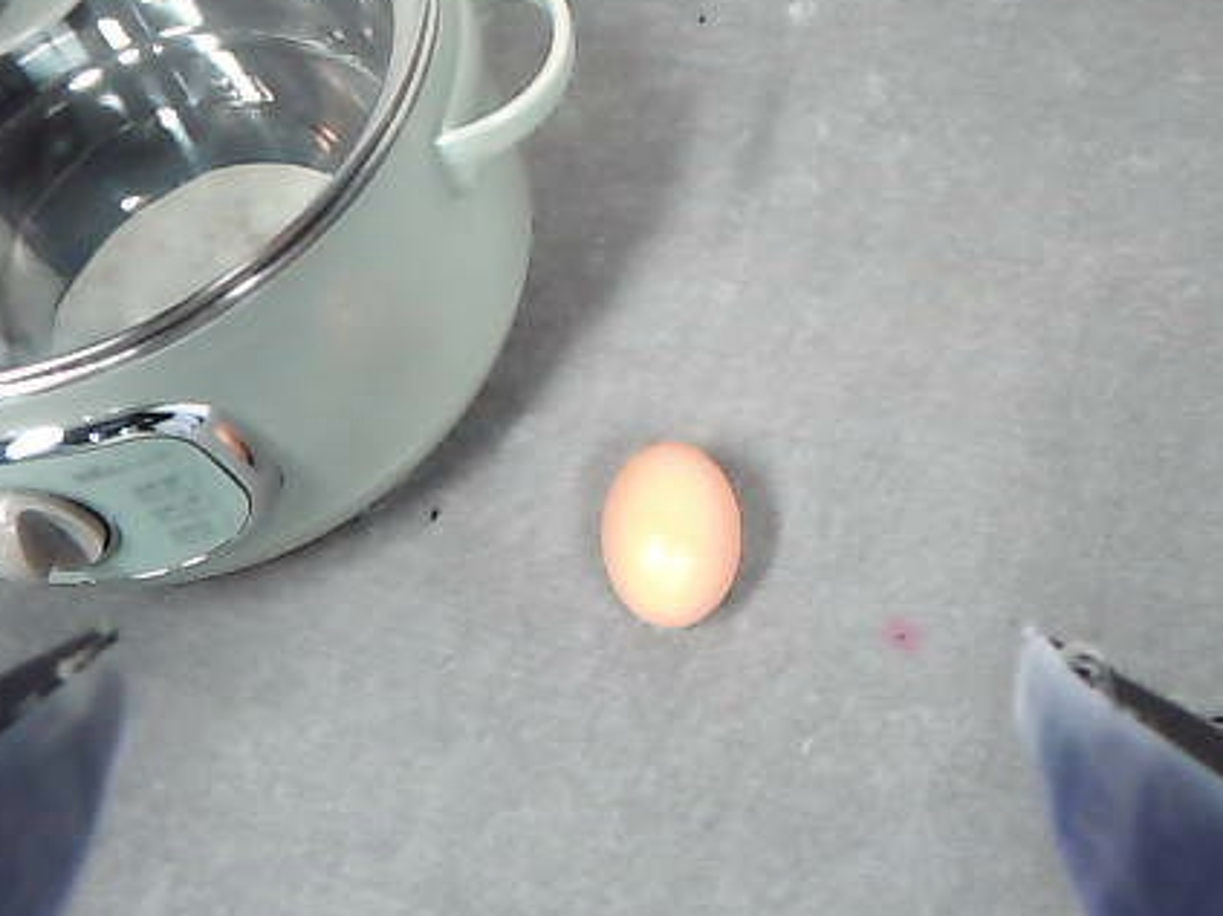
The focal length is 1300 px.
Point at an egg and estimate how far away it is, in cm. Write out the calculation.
Pixel: (669, 533)
Edge pixels: (672, 443), (672, 628)
Size in pixels = 628 − 443 = 185 px
True size ≈ 5.6 cm
Depth = focal length × true size ÷ size in pixels = 1300 × 5.6 ÷ 185 = 39.4 cm
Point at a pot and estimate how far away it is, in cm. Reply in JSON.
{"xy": [238, 345], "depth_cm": 34.0}
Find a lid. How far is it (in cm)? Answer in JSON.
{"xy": [65, 73], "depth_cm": 45.2}
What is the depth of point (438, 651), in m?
0.417
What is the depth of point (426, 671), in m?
0.415
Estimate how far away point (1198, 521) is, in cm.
39.7
